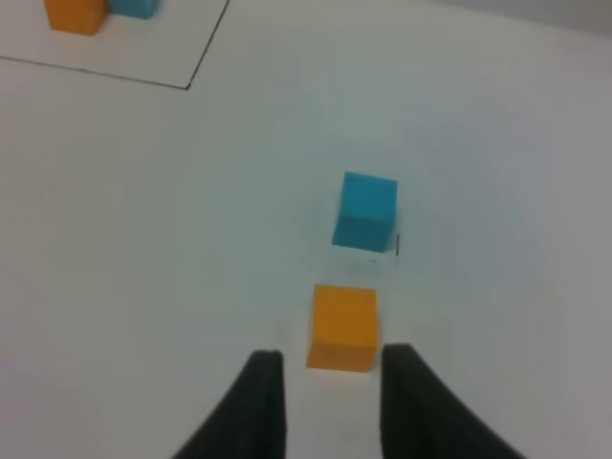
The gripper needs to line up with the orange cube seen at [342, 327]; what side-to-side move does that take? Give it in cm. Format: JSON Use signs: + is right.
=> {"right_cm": 2.5}
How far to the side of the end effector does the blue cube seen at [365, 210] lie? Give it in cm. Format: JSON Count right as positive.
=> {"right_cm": 4.7}
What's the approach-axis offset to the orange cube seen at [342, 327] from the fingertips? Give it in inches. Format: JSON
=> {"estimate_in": 7.9}
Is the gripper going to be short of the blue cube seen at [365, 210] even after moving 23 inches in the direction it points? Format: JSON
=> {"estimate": false}
